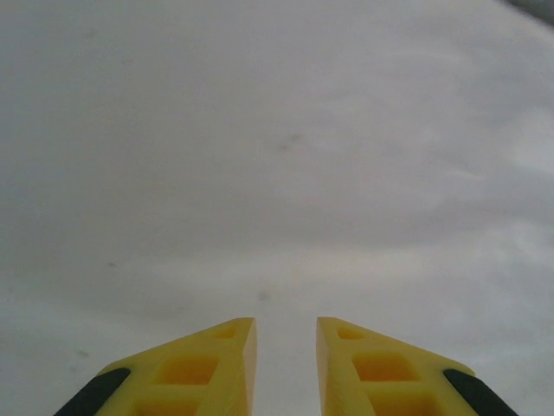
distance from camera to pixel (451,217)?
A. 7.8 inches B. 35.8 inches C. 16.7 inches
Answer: A
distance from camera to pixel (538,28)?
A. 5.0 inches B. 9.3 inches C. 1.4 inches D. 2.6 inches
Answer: B
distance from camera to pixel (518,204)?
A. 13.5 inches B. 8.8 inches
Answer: B
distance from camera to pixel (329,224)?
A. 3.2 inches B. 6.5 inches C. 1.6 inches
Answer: B
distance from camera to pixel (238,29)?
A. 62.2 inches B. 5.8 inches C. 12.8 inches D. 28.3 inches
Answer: B
